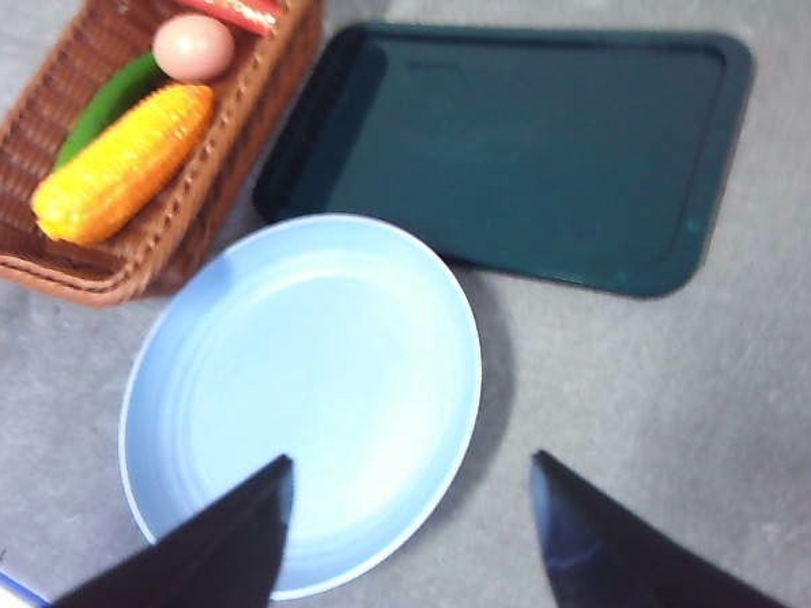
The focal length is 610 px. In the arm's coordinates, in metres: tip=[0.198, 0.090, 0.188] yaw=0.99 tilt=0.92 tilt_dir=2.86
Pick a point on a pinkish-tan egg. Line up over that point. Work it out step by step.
Pinkish-tan egg: at (192, 46)
Spot straight below the gripper: (550, 570)
Gap right in the image ≈ -0.200 m
Gap up in the image ≈ 0.333 m
Image right, in the arm's axes = (cos(yaw), sin(yaw)) = (cos(0.99), sin(0.99)) = (0.549, 0.836)
Image up, in the arm's axes = (-sin(yaw), cos(yaw)) = (-0.836, 0.549)
Move = gap right * image right + gap up * image up = -0.200 * (0.549, 0.836) + 0.333 * (-0.836, 0.549) = (-0.388, 0.016) m
Goal = tip + move = (0.198, 0.090) + (-0.388, 0.016) = (-0.190, 0.106) m
Distance to move = sqrt((-0.388)^2 + 0.016^2) = 0.388 m
Lined up before the move (within 0.02 m)? 0.388 >= 0.02, so no
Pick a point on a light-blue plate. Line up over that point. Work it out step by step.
Light-blue plate: at (320, 346)
Spot straight below the gripper: (550, 570)
Gap right in the image ≈ -0.115 m
Gap up in the image ≈ 0.118 m
Image right, in the arm's axes = (cos(yaw), sin(yaw)) = (cos(0.99), sin(0.99)) = (0.549, 0.836)
Image up, in the arm's axes = (-sin(yaw), cos(yaw)) = (-0.836, 0.549)
Move = gap right * image right + gap up * image up = -0.115 * (0.549, 0.836) + 0.118 * (-0.836, 0.549) = (-0.162, -0.031) m
Goal = tip + move = (0.198, 0.090) + (-0.162, -0.031) = (0.036, 0.059) m
Distance to move = sqrt((-0.162)^2 + (-0.031)^2) = 0.165 m
Lined up before the move (within 0.02 m)? 0.165 >= 0.02, so no
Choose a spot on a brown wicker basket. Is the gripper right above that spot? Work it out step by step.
Brown wicker basket: at (157, 252)
Spot straight below the gripper: (550, 570)
Gap right in the image ≈ -0.184 m
Gap up in the image ≈ 0.157 m
Image right, in the arm's axes = (cos(yaw), sin(yaw)) = (cos(0.99), sin(0.99)) = (0.549, 0.836)
Image up, in the arm's axes = (-sin(yaw), cos(yaw)) = (-0.836, 0.549)
Move = gap right * image right + gap up * image up = -0.184 * (0.549, 0.836) + 0.157 * (-0.836, 0.549) = (-0.232, -0.068) m
Goal = tip + move = (0.198, 0.090) + (-0.232, -0.068) = (-0.034, 0.022) m
Distance to move = sqrt((-0.232)^2 + (-0.068)^2) = 0.242 m
Lined up (within 0.02 m)? 0.242 >= 0.02, so no
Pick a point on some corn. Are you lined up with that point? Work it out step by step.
Corn: at (87, 200)
Spot straight below the gripper: (550, 570)
Gap right in the image ≈ -0.245 m
Gap up in the image ≈ 0.205 m
Image right, in the arm's axes = (cos(yaw), sin(yaw)) = (cos(0.99), sin(0.99)) = (0.549, 0.836)
Image up, in the arm's axes = (-sin(yaw), cos(yaw)) = (-0.836, 0.549)
Move = gap right * image right + gap up * image up = -0.245 * (0.549, 0.836) + 0.205 * (-0.836, 0.549) = (-0.306, -0.092) m
Goal = tip + move = (0.198, 0.090) + (-0.306, -0.092) = (-0.108, -0.002) m
Distance to move = sqrt((-0.306)^2 + (-0.092)^2) = 0.320 m
Lined up (within 0.02 m)? 0.320 >= 0.02, so no
